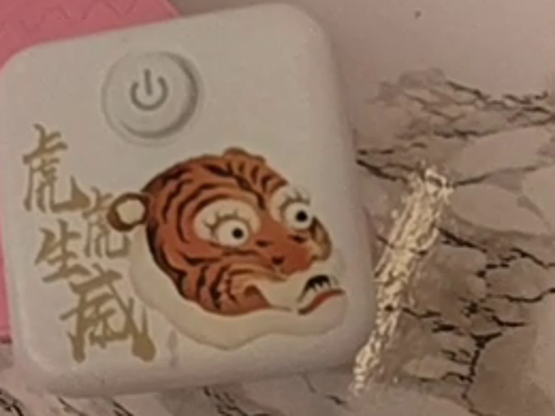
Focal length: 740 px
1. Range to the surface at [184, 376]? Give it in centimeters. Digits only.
10.6
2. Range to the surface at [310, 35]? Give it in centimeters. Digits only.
10.8
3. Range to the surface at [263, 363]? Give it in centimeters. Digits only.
10.5
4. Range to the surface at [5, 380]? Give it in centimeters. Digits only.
19.1
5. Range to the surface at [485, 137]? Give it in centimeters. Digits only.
20.1
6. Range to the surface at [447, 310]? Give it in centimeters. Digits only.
18.8
